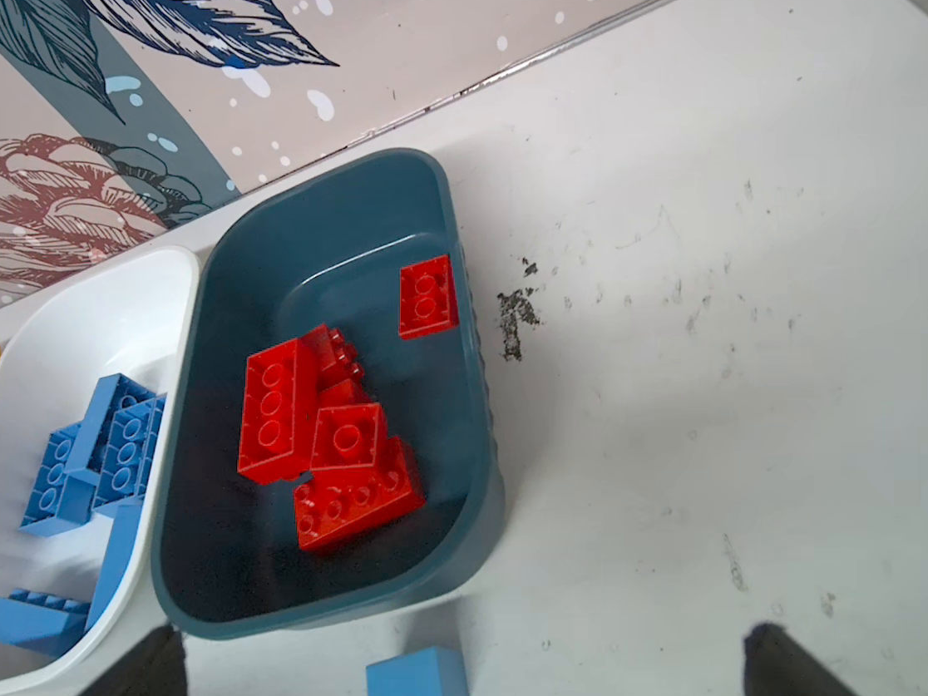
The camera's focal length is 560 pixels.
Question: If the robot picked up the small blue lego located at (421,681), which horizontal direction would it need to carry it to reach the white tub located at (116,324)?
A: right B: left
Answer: B: left

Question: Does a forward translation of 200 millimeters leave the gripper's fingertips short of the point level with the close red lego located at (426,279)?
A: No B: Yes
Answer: B: Yes

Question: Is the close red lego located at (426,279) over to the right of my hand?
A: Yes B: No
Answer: B: No

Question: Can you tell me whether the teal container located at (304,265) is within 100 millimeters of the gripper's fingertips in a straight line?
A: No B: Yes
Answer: A: No

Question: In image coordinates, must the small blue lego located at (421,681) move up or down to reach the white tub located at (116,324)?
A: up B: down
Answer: A: up

